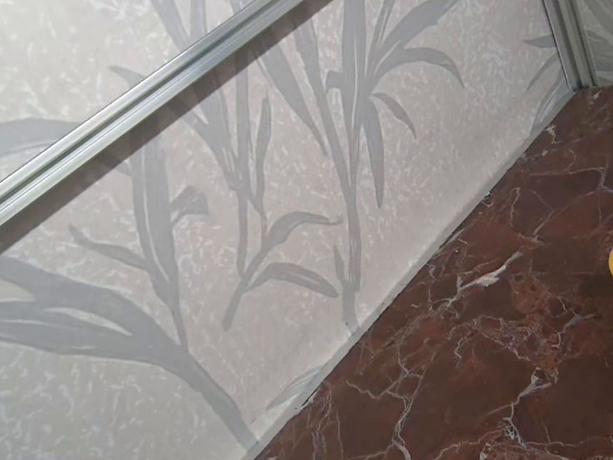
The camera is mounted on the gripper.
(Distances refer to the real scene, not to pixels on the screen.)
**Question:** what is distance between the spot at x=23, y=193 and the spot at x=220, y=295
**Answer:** around 24.7 centimeters

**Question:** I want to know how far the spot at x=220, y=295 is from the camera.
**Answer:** around 57.7 centimeters

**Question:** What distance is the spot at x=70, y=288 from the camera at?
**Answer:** around 47.7 centimeters

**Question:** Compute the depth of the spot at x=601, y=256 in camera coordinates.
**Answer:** around 56.8 centimeters

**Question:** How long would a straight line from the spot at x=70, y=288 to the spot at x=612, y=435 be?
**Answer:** around 50.0 centimeters

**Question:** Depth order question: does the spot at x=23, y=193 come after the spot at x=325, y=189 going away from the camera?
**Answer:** no

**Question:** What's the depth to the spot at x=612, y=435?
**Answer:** around 41.3 centimeters

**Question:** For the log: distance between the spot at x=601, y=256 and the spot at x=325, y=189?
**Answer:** around 31.6 centimeters

